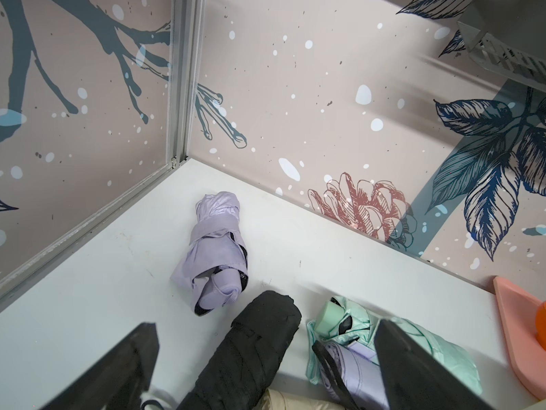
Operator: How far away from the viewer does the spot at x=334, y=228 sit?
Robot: Its depth is about 511 millimeters.
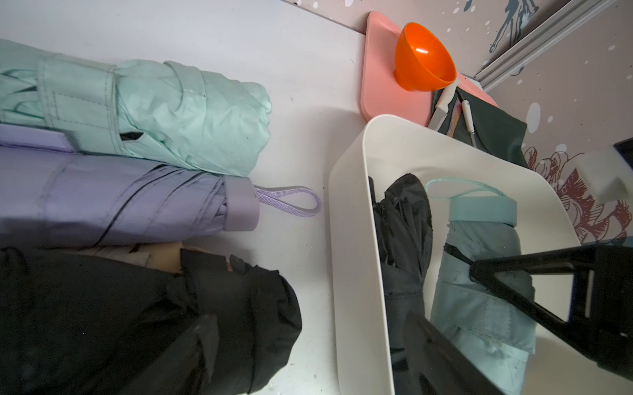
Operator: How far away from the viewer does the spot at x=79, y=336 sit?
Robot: Its depth is about 79 millimeters.
